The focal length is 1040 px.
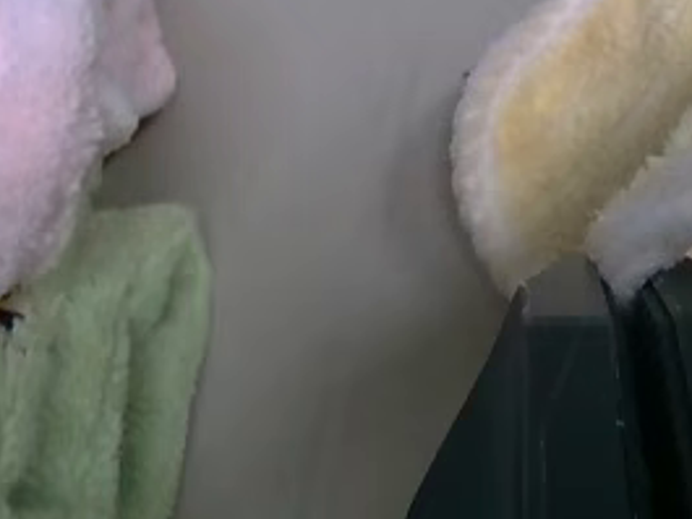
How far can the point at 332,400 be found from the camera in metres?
0.20

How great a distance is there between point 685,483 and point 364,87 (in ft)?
0.59

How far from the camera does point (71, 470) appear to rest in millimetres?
175

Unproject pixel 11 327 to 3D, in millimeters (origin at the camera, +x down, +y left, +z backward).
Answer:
(11, 53, -178)

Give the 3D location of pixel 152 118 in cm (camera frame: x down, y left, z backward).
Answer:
(-3.4, 4.5, -25.6)

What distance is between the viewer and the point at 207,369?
0.22m

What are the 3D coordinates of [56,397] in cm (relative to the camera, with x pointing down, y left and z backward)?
(2.2, 4.6, -17.8)

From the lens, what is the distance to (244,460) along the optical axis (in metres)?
0.20

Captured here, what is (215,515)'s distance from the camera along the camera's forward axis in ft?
0.66

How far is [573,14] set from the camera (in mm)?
181

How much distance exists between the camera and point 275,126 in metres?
0.24

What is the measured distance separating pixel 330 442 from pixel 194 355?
0.03 m

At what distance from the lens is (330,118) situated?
9.26 inches

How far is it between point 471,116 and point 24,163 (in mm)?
75

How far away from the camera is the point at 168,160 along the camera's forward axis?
0.25 m
